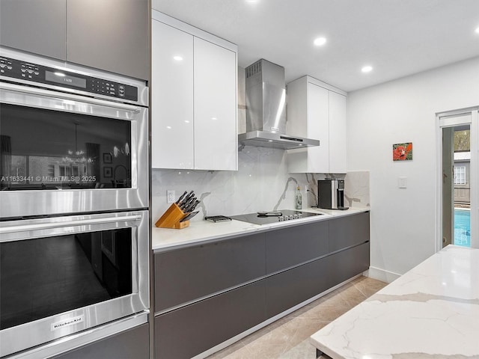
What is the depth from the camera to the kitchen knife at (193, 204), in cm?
210.2
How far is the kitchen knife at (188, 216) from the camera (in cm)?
212.1
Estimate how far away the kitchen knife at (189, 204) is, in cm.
209.2
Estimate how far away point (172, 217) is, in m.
2.014
